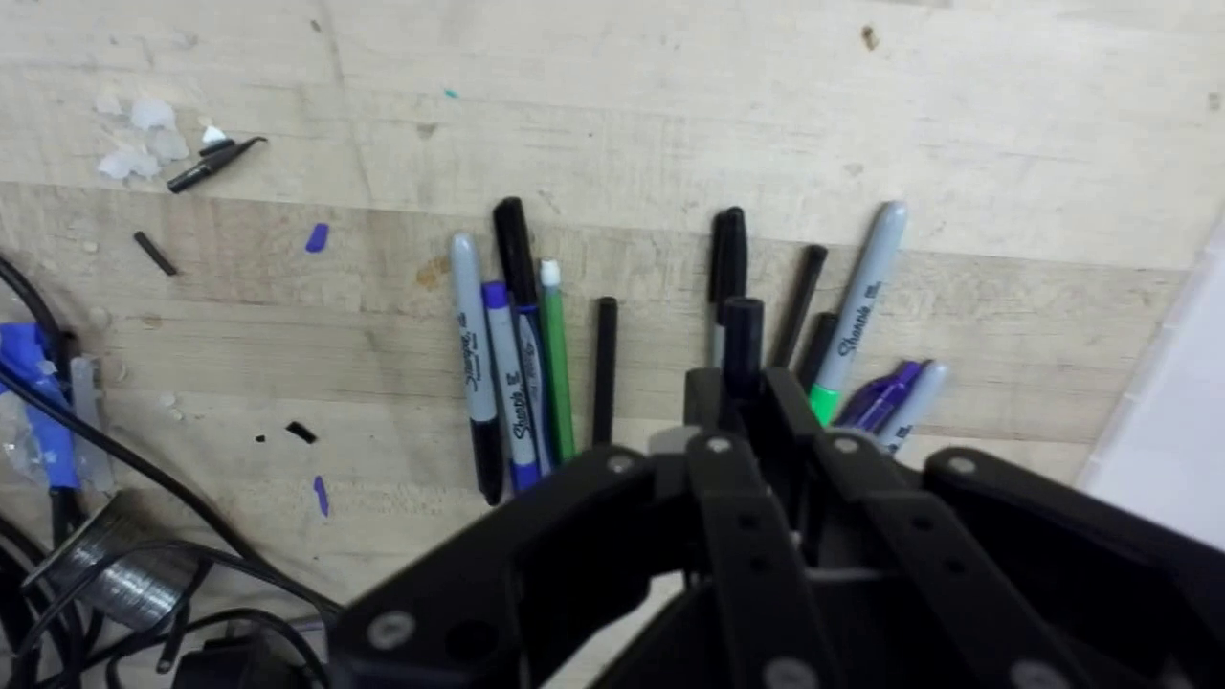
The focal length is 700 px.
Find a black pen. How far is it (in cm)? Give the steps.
Position in the image: (744, 334)
Edge pixels: (743, 297), (743, 400)
Apparent size = 400 - 297 = 103 px
Actual size ≈ 2.5 cm
Depth = focal length · actual size / apparent size = 700 · 2.5 / 103 = 17.0 cm
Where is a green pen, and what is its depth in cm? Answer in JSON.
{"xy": [559, 373], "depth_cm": 31.3}
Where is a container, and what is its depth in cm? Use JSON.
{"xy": [1172, 421], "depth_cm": 34.3}
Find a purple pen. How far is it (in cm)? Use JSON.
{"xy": [887, 393], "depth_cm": 32.3}
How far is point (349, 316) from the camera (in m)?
0.306
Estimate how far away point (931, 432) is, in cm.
34.3
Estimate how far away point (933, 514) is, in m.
0.100
